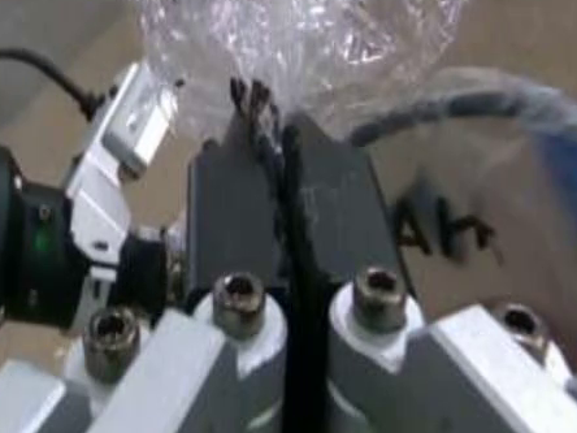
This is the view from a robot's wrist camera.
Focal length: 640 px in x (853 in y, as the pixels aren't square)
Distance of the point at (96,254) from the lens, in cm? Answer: approximately 28.3cm
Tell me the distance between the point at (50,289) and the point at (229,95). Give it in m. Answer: approximately 0.179m
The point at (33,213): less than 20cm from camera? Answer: nope
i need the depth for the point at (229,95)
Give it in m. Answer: approximately 0.134m
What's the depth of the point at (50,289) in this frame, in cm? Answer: approximately 27.9cm
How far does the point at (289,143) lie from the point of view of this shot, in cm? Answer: approximately 12.8cm
